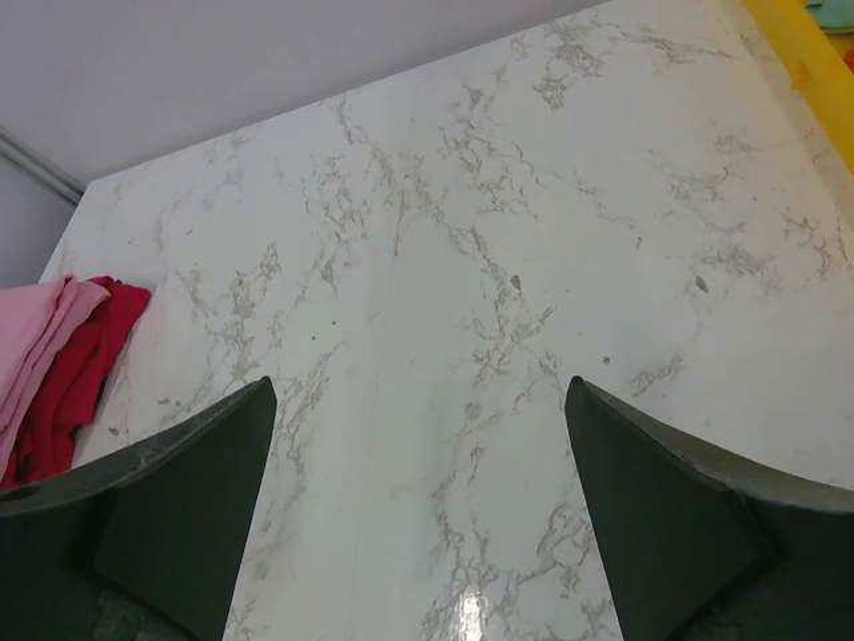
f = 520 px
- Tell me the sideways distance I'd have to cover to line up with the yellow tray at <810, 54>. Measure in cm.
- 24.7 centimetres to the right
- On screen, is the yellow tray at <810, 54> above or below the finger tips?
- above
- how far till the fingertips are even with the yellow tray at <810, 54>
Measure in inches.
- 10.1 inches
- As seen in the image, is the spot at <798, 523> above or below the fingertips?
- below
